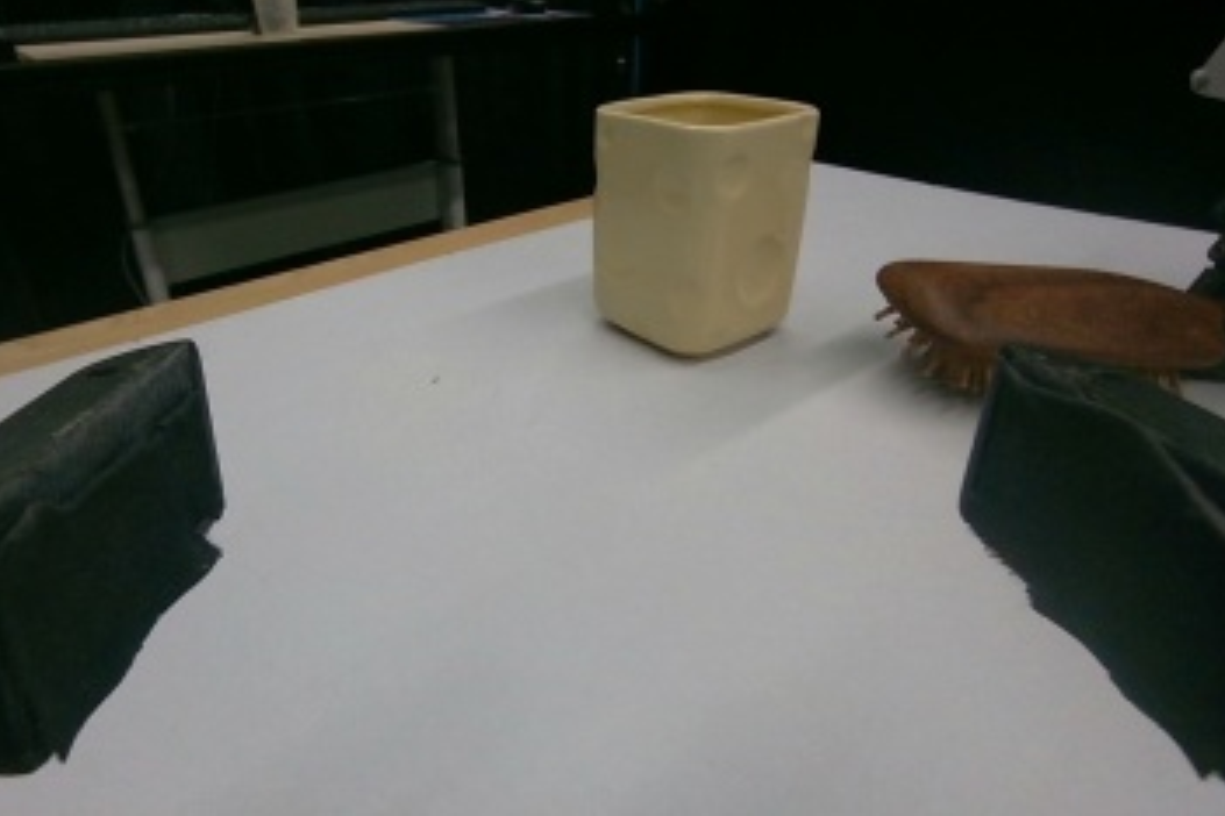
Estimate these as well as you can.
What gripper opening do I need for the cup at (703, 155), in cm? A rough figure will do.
roughly 10 centimeters
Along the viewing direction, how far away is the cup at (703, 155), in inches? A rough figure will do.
Maybe 12 inches.
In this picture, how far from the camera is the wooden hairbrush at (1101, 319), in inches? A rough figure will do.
Approximately 13 inches.
